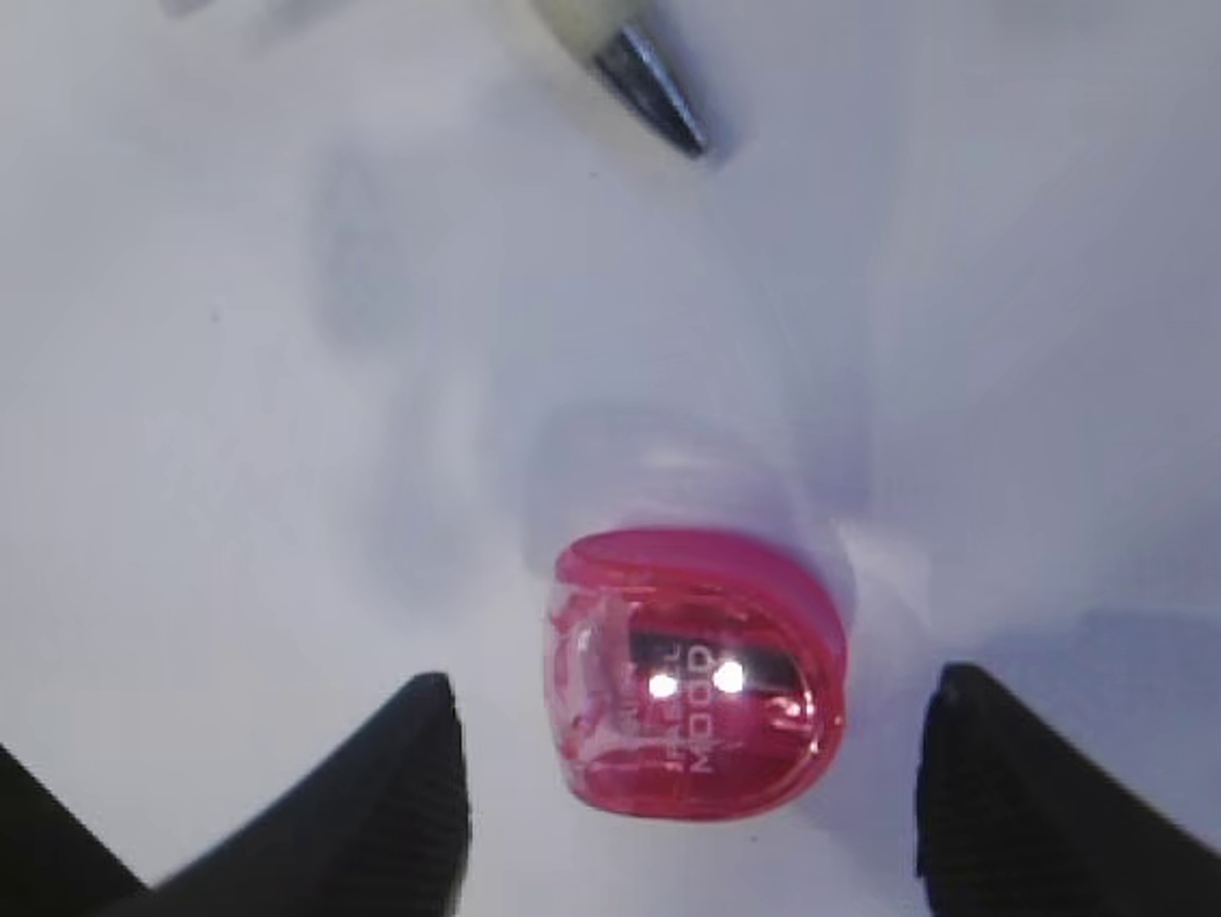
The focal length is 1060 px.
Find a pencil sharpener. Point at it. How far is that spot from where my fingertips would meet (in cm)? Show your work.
Where the fingertips would meet: pixel (684, 699), depth ≈ 12.1 cm
Pencil sharpener: pixel (695, 700), depth ≈ 13.8 cm
Forward = object depth - fingertip depth = 13.8 - 12.1 = 1.7 cm
Right of the fingertips ≈ 0.1 cm
Down from the fingertips ≈ 0.4 cm
Total distance = sqrt(forward^2 + right^2 + down^2) = sqrt(1.7^2 + 0.1^2 + 0.4^2) = 1.7 cm
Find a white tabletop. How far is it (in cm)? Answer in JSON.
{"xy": [1122, 326], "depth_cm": 13.3}
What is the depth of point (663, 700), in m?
0.139
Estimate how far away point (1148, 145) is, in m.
0.128
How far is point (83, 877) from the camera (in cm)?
18.4
